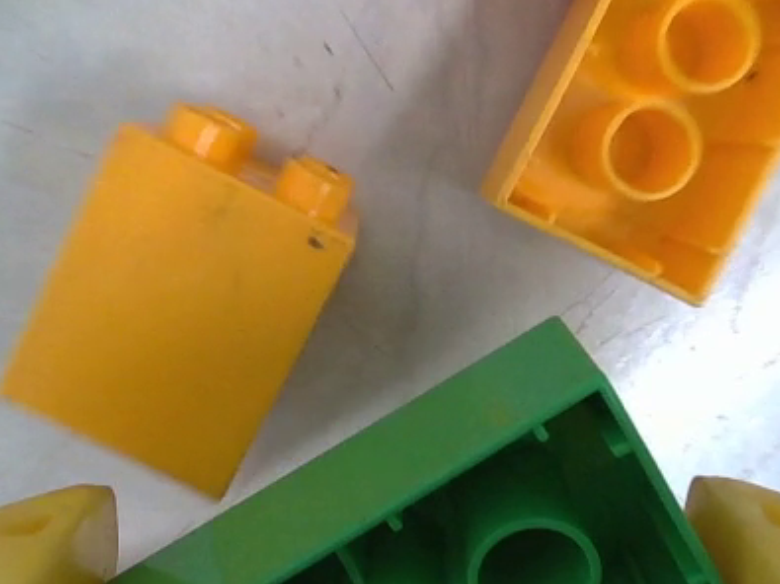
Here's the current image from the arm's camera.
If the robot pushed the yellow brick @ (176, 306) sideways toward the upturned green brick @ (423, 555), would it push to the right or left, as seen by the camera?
right
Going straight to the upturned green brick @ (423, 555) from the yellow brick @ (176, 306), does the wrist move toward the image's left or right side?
right
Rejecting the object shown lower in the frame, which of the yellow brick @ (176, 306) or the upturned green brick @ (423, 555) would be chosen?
the yellow brick
